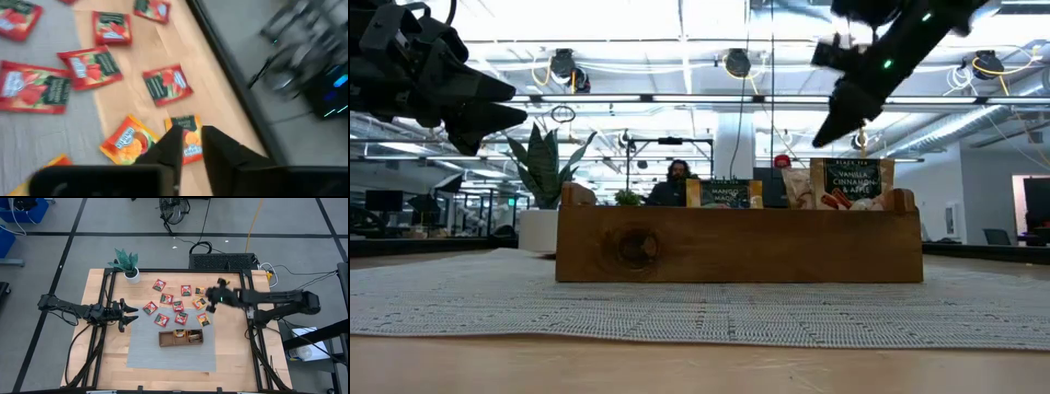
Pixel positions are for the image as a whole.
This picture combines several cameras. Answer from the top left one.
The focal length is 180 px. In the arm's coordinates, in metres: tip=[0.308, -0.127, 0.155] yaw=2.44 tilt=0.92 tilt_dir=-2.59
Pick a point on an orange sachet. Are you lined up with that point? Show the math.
Orange sachet: at (187, 133)
Spot straight below the gripper: (138, 164)
Gap right in the image ~ 0.073 m
Gap up in the image ~ 0.054 m
Image right, in the arm's axes = (cos(yaw), sin(yaw)) = (cos(2.44), sin(2.44)) = (-0.764, 0.645)
Image up, in the arm's axes = (-sin(yaw), cos(yaw)) = (-0.645, -0.764)
Move = gap right * image right + gap up * image up = 0.073 * (-0.764, 0.645) + 0.054 * (-0.645, -0.764) = (-0.091, 0.006) m
New position = tip + move = (0.308, -0.127) + (-0.091, 0.006) = (0.217, -0.121) m
Length of the move = sqrt((-0.091)**2 + 0.006**2) = 0.091 m
Lined up (within 0.02 m)? 0.091 >= 0.02, so no
